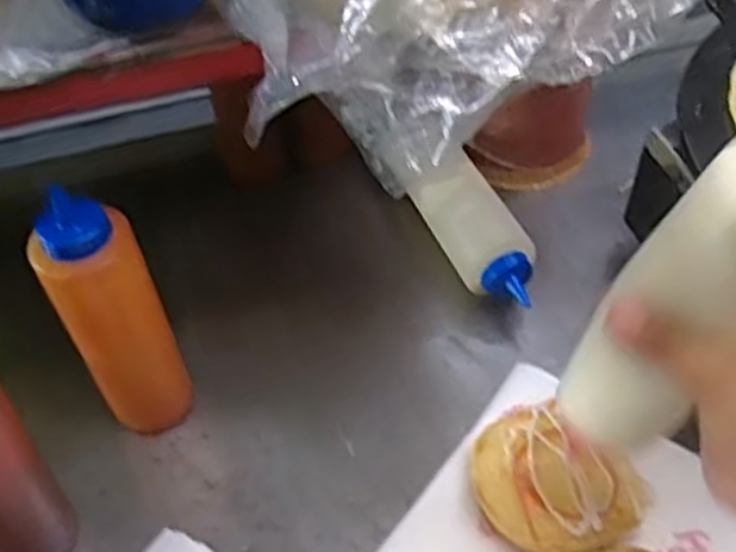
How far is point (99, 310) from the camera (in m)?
0.52
